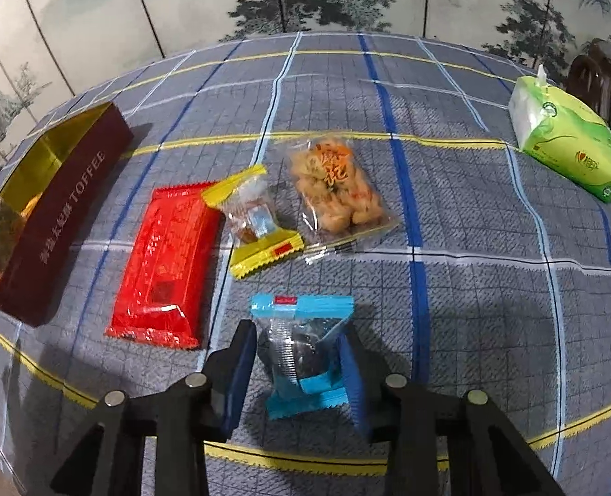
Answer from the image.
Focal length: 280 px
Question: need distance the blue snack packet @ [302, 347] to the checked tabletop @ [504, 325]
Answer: About 11.0 cm, straight-line.

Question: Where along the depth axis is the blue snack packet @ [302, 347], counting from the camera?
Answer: 10.1 cm from the camera.

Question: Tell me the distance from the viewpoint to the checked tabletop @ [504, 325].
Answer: I'd say 11.7 cm.

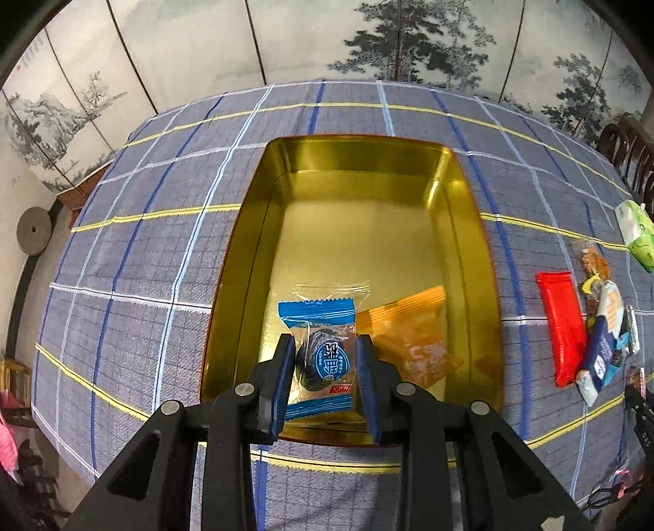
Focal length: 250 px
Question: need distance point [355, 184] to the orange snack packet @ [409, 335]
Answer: About 16.2 cm, straight-line.

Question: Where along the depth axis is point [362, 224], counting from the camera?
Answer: 21.8 cm from the camera.

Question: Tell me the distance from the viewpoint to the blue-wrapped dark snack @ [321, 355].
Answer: I'd say 11.0 cm.

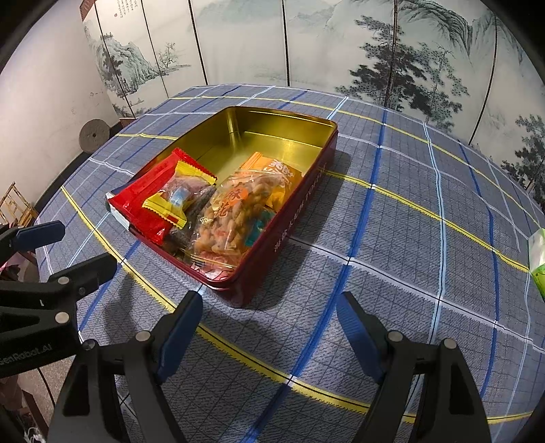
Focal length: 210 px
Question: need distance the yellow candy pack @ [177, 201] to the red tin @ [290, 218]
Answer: About 9.1 cm, straight-line.

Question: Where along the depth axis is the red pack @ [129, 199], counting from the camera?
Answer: 14.4 cm from the camera.

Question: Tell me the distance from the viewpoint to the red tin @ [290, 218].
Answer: I'd say 17.0 cm.

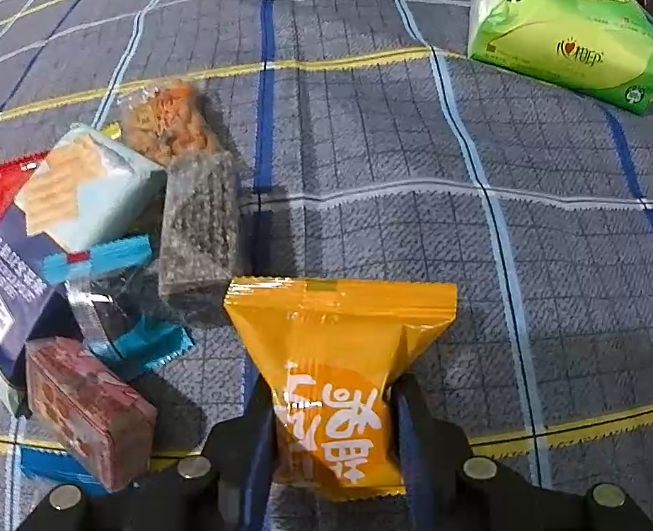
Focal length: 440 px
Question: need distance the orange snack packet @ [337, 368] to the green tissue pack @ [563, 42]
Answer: About 23.9 cm, straight-line.

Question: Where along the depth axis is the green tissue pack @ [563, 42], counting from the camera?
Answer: 20.9 cm from the camera.

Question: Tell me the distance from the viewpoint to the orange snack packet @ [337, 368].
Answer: I'd say 10.0 cm.

